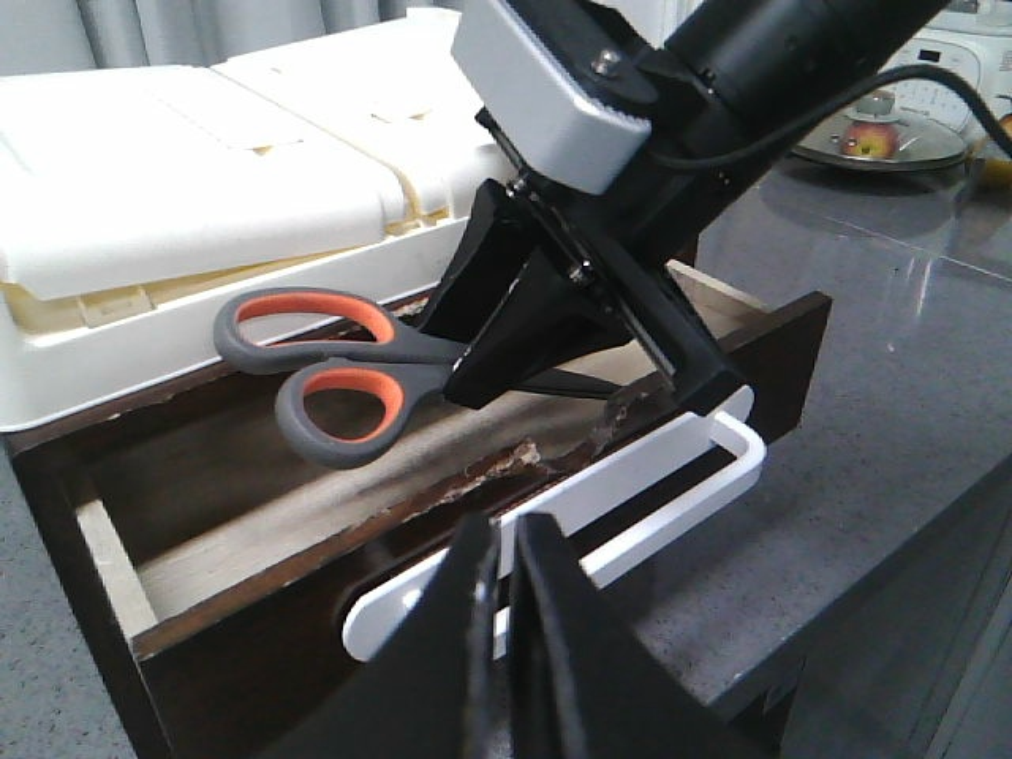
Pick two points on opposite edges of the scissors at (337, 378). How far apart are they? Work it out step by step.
Real size ≈ 7.4 cm
Edge pixels: (216, 323), (411, 412)
Size in pixels = sqrt((411 - 216)^2 + (412 - 323)^2) = 214 px
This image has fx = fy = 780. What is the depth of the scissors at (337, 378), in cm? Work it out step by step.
Depth = focal length * real size / size in pixels = 780 * 7.4 / 214 = 27.0 cm
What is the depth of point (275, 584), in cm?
22.2
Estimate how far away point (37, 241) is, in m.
0.235
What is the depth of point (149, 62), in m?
0.661
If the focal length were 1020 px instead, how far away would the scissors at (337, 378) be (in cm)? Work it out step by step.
Depth = focal length * real size / size in pixels = 1020 * 7.4 / 214 = 35.3 cm
